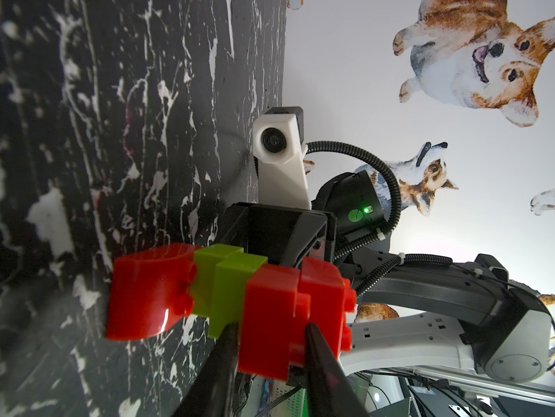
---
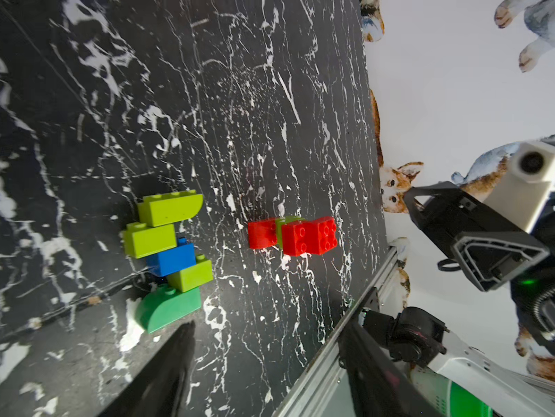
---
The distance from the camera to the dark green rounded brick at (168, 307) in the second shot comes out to 19 centimetres.
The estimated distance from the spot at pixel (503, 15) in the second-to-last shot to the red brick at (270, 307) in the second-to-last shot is 71 centimetres.
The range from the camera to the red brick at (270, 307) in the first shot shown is 9 centimetres.
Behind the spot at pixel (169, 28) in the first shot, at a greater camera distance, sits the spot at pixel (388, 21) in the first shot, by 40 centimetres.
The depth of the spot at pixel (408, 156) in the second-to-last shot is 58 centimetres.
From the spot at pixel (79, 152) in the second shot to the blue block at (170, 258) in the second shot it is 10 centimetres.
